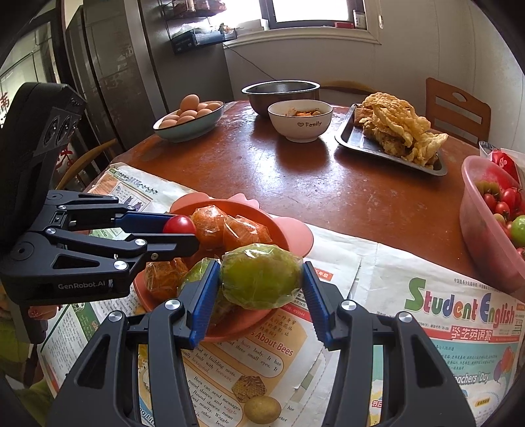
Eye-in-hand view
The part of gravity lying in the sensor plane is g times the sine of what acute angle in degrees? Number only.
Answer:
44
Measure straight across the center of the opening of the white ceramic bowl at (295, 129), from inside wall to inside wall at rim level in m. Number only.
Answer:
0.109
